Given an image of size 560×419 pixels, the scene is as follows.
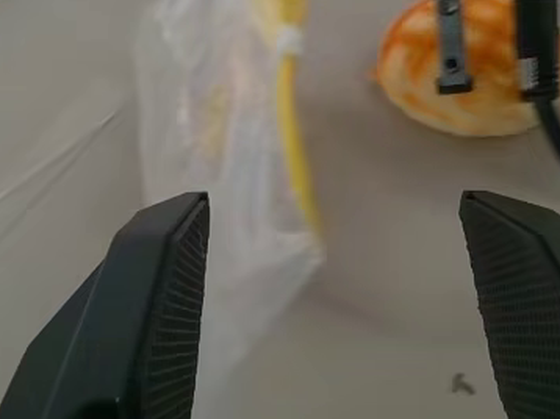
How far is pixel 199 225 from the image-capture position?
92mm

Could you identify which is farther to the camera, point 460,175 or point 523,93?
point 460,175

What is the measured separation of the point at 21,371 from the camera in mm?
66

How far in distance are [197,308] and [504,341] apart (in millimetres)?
43

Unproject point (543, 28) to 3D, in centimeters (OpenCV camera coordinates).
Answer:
(7.5, -5.2, 17.3)

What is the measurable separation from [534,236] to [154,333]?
4.9 cm

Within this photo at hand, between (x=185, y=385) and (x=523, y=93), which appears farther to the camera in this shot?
(x=523, y=93)

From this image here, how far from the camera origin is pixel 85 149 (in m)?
0.318

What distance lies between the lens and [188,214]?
0.089m

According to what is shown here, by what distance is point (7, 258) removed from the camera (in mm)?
280

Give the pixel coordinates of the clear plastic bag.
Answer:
(224, 121)

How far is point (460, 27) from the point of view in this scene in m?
0.196

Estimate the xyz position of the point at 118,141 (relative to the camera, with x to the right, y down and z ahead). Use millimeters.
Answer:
(-84, -35, 318)

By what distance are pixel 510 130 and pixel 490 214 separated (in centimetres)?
20.1

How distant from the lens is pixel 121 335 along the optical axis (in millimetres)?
65

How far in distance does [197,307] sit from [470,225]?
0.158 ft

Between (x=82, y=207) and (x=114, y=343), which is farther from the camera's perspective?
(x=82, y=207)

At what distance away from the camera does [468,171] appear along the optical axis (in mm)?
274
